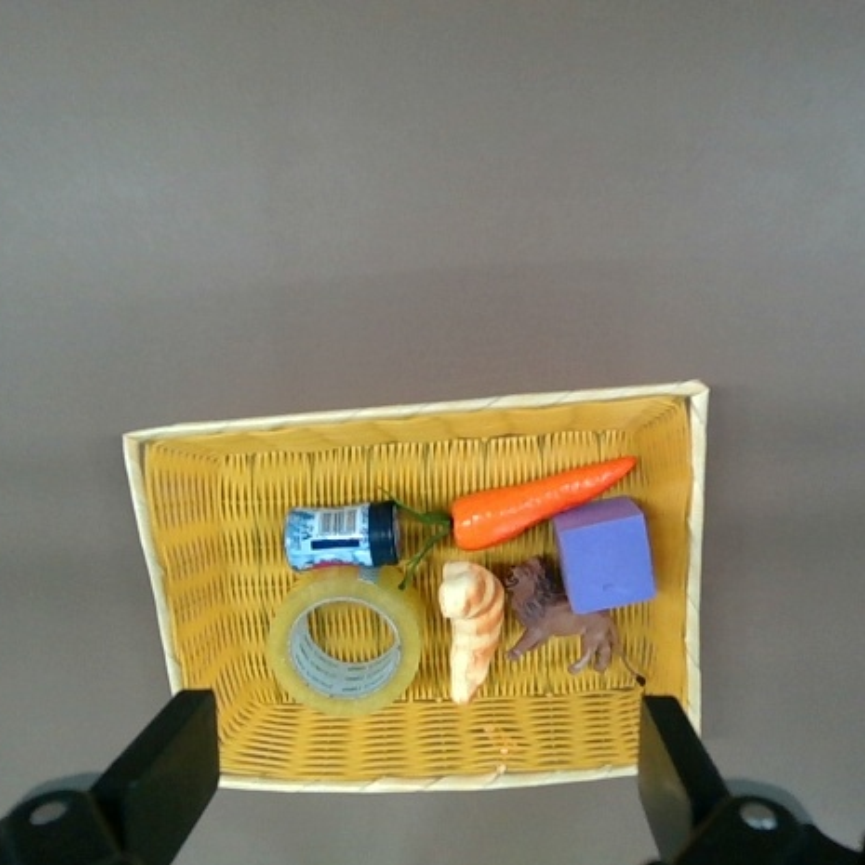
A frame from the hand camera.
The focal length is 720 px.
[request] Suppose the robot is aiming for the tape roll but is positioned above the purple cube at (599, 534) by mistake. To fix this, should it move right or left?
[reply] Left
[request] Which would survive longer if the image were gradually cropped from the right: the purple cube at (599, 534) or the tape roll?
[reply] The tape roll
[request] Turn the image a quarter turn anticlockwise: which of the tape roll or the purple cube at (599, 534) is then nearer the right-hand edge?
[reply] The tape roll
